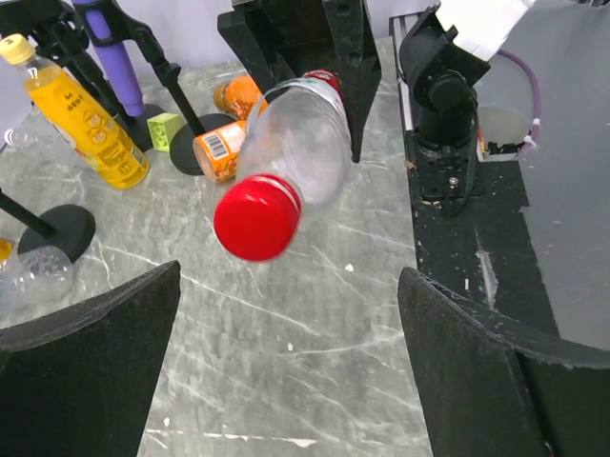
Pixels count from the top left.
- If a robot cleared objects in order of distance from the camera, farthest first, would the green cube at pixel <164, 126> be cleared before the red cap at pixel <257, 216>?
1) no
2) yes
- 2)
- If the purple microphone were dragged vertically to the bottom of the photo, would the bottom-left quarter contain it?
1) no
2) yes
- 2)
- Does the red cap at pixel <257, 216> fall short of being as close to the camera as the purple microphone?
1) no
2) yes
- 1)
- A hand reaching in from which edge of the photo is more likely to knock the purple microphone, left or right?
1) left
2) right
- 1)
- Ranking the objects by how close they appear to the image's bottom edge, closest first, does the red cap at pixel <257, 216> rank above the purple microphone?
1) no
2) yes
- 2)
